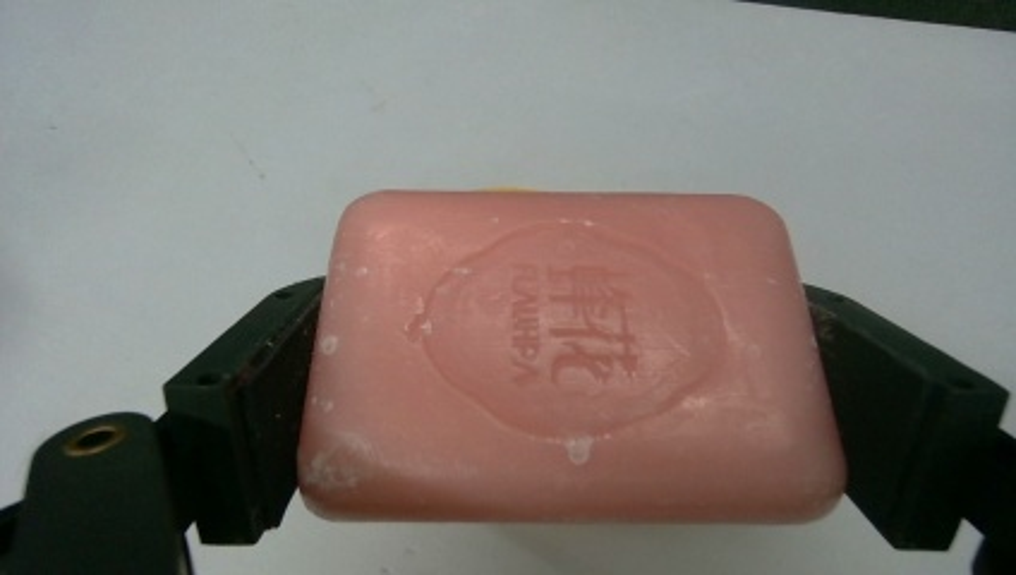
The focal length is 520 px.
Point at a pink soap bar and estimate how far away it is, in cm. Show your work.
Pixel: (566, 370)
Opposite edges: (315, 354), (819, 359)
Size in pixels = √((819 − 315)² + (359 − 354)²) = 504 px
Physical size ≈ 7.3 cm
Depth = focal length × physical size ÷ size in pixels = 520 × 7.3 ÷ 504 = 7.5 cm
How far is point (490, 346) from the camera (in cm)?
7.3
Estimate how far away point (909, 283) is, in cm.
19.5
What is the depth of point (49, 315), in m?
0.247
